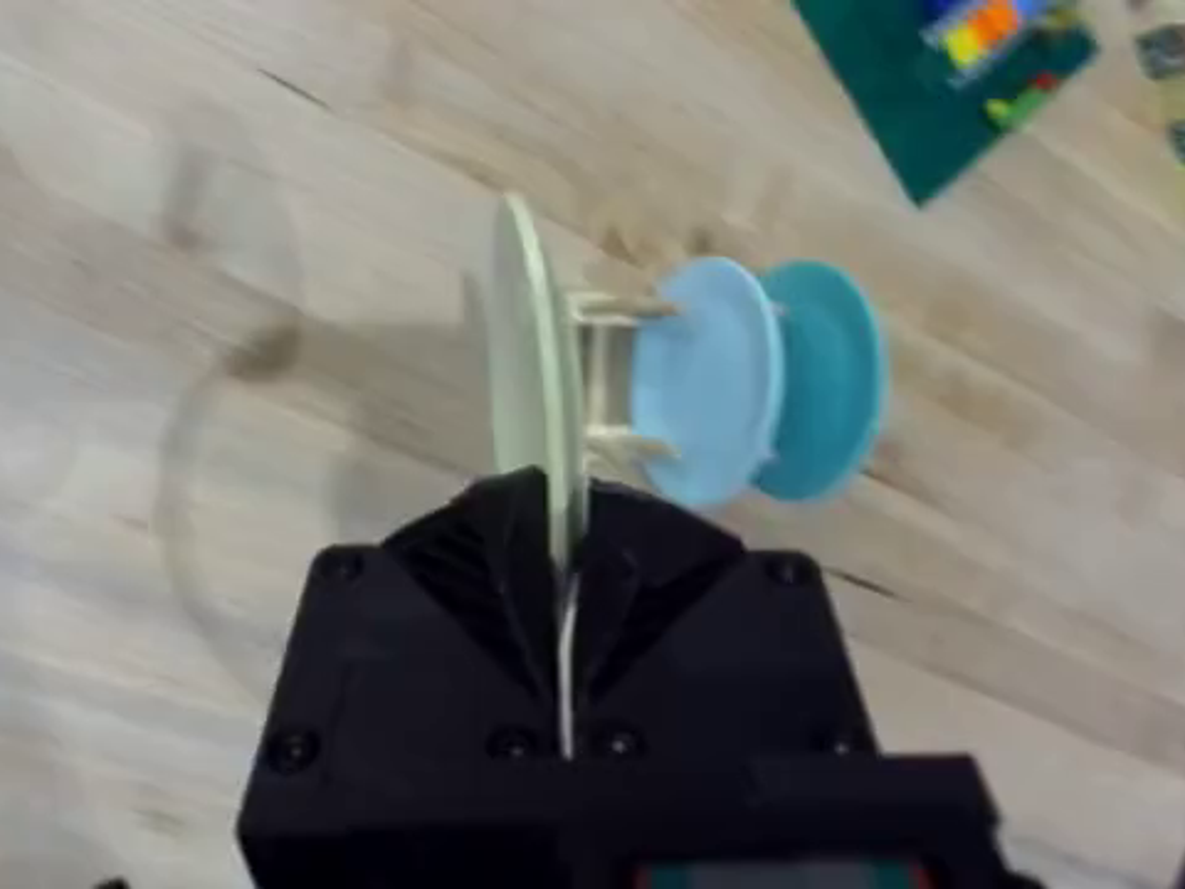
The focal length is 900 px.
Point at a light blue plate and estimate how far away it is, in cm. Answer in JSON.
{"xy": [712, 383], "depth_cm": 40.4}
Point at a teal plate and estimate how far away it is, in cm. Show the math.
Position in the image: (835, 374)
Edge pixels: (817, 498), (825, 264)
Size in pixels = √((825 - 817)² + (498 - 264)²) = 234 px
Real size ≈ 10.6 cm
Distance from the camera = focal length × real size / size in pixels = 900 × 10.6 / 234 = 40.8 cm
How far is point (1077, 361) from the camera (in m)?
0.562
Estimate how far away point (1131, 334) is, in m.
0.573
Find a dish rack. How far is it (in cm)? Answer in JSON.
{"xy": [615, 393], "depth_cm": 46.4}
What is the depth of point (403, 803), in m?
0.103
